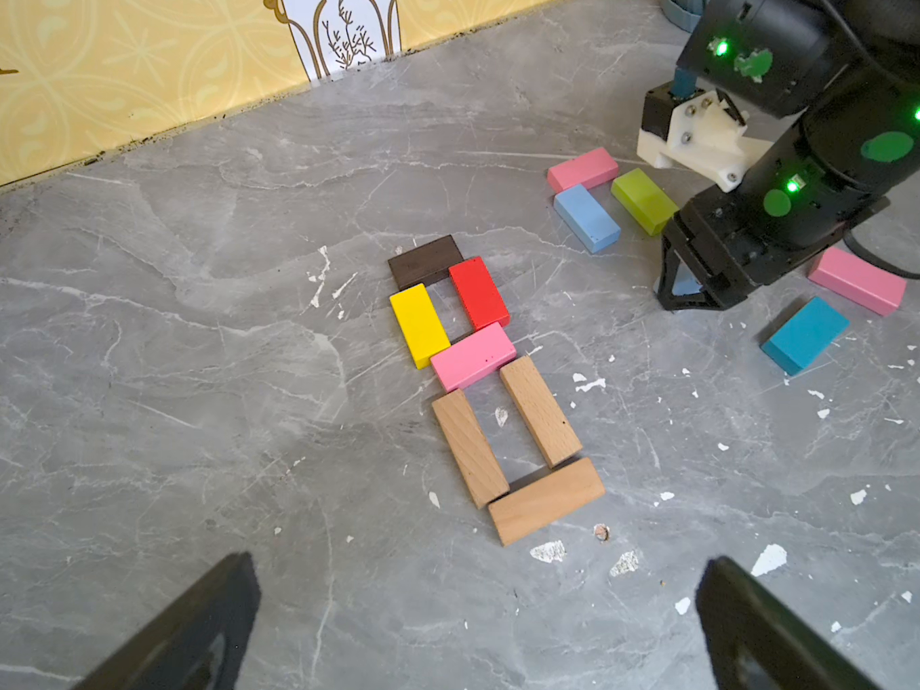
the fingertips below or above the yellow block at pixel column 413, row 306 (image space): below
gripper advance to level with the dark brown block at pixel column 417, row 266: 29.9 cm
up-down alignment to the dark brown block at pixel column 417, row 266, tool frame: 4.6 cm down
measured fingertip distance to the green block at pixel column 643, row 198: 37.7 cm
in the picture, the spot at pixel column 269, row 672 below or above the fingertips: below
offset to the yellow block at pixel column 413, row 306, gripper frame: 4.4 cm left, 6.6 cm down and 26.7 cm forward
